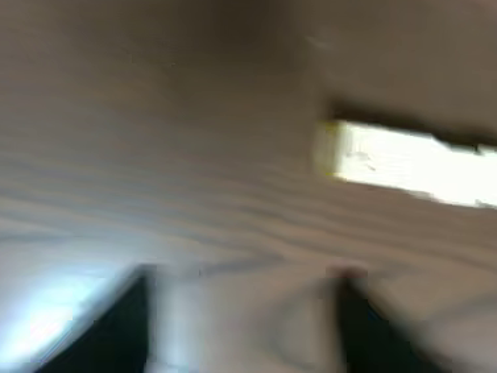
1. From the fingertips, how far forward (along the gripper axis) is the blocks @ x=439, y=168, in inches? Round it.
Close to 6 in.
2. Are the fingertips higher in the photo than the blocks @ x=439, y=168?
No.
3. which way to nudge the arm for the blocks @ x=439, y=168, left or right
Pretty sure it's right.
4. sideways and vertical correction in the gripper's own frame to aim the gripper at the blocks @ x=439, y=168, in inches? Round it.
It's 4 in right and 2 in down.
